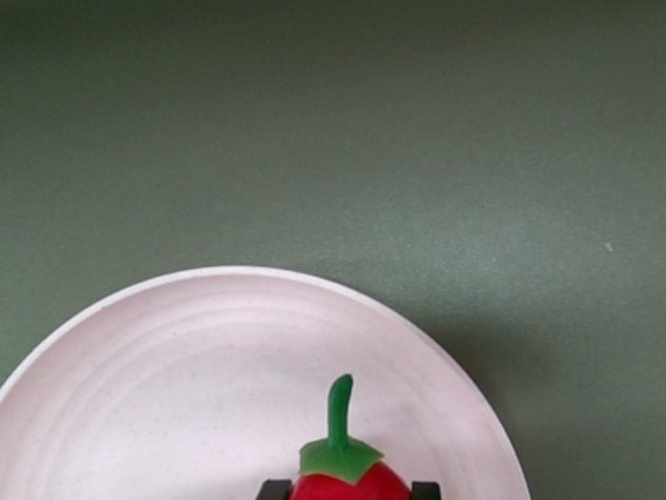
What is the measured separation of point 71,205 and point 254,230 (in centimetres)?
7.2

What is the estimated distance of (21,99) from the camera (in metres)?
0.252

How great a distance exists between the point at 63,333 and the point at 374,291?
0.107m

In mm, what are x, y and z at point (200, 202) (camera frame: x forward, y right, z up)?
(238, -49, 18)

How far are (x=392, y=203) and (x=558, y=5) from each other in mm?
96

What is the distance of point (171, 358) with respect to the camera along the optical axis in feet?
0.739

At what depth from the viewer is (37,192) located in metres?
0.247

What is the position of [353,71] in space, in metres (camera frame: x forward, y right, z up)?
(0.235, 0.008, 0.067)

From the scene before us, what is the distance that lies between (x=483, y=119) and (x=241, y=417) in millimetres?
139

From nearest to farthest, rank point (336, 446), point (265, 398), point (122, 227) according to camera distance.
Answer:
point (336, 446) → point (265, 398) → point (122, 227)

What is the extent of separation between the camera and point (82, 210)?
0.244 m

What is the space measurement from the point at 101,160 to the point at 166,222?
35 millimetres

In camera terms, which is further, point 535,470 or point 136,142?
point 136,142

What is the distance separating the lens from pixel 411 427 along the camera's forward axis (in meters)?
0.210

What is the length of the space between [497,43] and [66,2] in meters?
0.167

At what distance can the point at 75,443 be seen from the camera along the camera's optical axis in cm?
22.6

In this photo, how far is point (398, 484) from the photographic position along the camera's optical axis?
0.143 m

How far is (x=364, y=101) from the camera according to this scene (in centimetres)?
23.3

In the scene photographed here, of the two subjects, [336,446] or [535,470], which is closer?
[336,446]

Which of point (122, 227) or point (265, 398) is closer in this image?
point (265, 398)

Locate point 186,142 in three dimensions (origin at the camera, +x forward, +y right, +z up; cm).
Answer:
(24.1, -5.5, 4.0)

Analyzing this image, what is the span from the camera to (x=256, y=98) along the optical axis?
9.40 inches

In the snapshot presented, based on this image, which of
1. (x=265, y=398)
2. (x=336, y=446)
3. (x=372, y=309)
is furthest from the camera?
(x=265, y=398)
